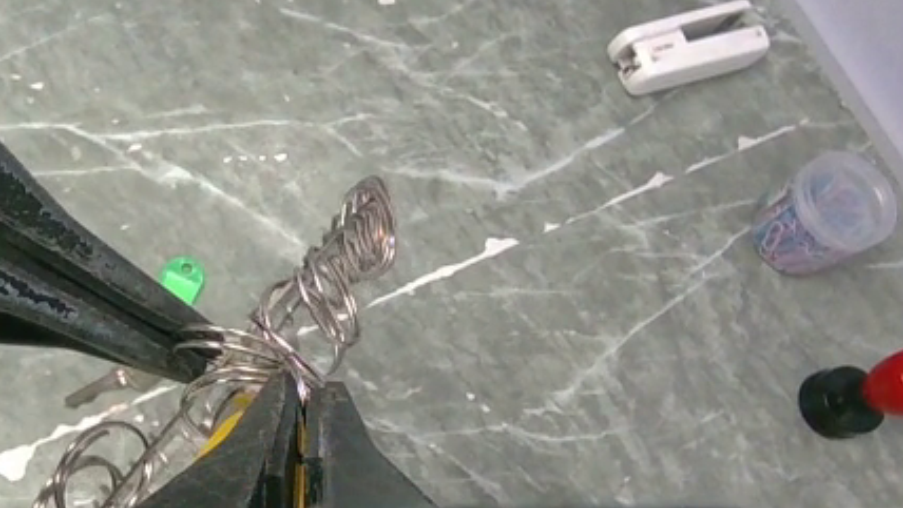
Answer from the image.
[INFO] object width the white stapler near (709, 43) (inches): 1.6
